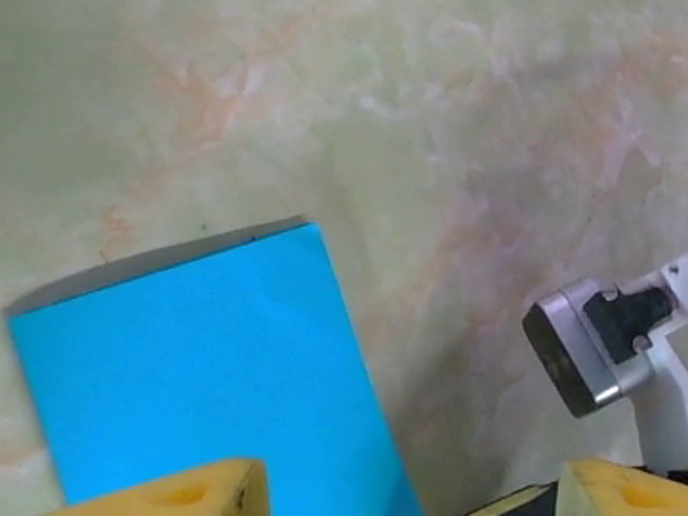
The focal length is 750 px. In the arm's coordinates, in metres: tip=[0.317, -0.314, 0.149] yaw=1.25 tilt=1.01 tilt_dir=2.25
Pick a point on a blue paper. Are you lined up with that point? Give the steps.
Blue paper: at (220, 357)
Spot straight below the gripper: (76, 436)
Gap right in the picture ~ 0.039 m
Gap up in the picture ~ 0.023 m
Picture right, in the arm's axes = (cos(yaw), sin(yaw)) = (cos(1.25), sin(1.25)) = (0.315, 0.949)
Picture up, in the arm's axes = (-sin(yaw), cos(yaw)) = (-0.949, 0.315)
Move = gap right * picture right + gap up * picture up = 0.039 * (0.315, 0.949) + 0.023 * (-0.949, 0.315) = (-0.010, 0.044) m
New position = tip + move = (0.317, -0.314) + (-0.010, 0.044) = (0.307, -0.270) m
Length of the move = sqrt((-0.010)**2 + 0.044**2) = 0.045 m
Lined up (within 0.02 m)? 0.045 >= 0.02, so no
